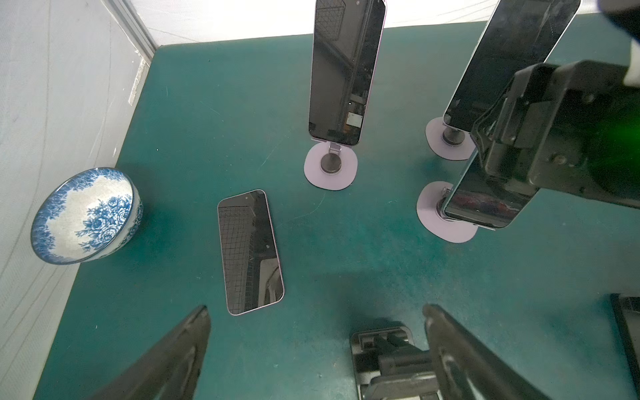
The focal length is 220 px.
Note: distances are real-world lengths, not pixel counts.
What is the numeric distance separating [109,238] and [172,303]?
0.431 feet

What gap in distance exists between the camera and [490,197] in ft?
0.757

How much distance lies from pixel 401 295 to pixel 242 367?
197 millimetres

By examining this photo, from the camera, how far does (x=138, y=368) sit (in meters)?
0.063

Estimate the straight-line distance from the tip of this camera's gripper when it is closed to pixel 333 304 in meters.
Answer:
0.192

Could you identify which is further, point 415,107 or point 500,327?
point 415,107

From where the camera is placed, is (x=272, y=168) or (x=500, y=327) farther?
(x=272, y=168)

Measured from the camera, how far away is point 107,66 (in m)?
0.408

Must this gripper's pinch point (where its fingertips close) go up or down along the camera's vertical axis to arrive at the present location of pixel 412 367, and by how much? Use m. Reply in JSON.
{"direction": "down", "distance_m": 0.060}

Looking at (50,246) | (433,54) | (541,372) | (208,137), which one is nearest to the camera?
(541,372)

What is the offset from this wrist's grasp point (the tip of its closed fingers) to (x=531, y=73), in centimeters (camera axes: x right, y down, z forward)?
(13.3, -11.9, 4.3)

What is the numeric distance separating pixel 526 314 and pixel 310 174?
0.309 m

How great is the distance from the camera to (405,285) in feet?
0.906

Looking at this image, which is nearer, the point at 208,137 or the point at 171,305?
the point at 171,305

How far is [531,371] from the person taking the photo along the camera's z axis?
237 mm

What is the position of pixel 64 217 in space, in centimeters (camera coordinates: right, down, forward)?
(-33.3, 3.1, 29.5)

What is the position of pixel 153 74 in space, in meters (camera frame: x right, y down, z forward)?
(-0.329, -0.224, 0.453)

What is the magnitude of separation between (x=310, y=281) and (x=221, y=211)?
0.514 feet

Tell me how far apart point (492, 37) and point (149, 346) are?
0.510 metres

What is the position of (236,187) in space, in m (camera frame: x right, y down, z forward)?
(-0.122, -0.008, 0.342)

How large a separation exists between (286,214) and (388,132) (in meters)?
0.211

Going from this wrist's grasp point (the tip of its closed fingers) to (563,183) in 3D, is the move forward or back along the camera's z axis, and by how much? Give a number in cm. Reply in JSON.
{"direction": "forward", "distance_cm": 3.0}

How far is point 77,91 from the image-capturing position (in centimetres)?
35.7

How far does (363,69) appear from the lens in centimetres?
20.5

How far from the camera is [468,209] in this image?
0.809ft

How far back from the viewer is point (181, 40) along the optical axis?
479 millimetres

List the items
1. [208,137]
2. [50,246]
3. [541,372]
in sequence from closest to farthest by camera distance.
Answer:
[541,372], [50,246], [208,137]
